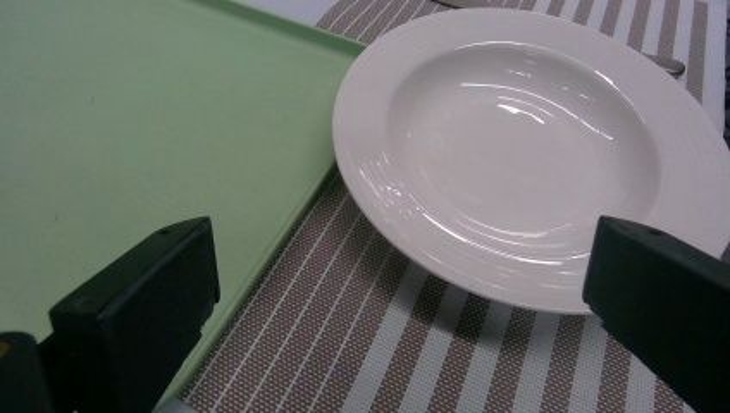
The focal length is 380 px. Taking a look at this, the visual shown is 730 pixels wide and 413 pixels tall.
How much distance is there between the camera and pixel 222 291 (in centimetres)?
19.0

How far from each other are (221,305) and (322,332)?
5.3 cm

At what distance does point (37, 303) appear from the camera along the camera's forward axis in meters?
0.184

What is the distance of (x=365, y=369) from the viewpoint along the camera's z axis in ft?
0.564

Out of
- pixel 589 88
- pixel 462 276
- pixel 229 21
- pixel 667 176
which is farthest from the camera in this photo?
pixel 229 21

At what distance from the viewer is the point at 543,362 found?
17.5 cm

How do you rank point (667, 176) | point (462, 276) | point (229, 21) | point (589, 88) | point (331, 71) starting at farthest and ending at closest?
point (229, 21) → point (331, 71) → point (589, 88) → point (667, 176) → point (462, 276)

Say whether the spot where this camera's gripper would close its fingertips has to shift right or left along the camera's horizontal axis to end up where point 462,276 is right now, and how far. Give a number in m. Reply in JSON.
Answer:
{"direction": "right", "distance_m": 0.034}

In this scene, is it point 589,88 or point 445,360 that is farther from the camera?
point 589,88

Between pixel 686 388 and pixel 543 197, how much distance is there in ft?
0.525

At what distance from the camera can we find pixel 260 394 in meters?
0.165

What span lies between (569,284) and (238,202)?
17.5 centimetres

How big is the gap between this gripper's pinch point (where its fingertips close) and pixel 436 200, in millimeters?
105

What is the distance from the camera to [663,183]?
19.7cm

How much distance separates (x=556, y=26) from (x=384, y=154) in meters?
0.162

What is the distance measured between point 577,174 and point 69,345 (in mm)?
244

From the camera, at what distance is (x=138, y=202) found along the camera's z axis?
21.5 centimetres

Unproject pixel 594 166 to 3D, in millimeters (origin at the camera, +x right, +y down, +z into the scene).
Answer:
(140, -24, 227)

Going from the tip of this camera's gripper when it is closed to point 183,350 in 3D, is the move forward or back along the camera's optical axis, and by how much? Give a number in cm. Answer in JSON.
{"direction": "back", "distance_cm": 3.7}

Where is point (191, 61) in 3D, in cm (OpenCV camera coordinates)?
(-12.9, -10.9, 27.8)

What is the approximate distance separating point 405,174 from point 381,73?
0.068 meters

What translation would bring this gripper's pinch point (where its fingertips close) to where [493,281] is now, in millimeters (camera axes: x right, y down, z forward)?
(47, 26, 49)

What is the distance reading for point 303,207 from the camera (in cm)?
20.6

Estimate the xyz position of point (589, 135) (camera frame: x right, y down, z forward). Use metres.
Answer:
(0.144, -0.045, 0.238)

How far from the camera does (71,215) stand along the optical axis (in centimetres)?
21.0

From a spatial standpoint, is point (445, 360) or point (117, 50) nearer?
point (445, 360)

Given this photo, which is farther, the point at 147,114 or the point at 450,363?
the point at 147,114
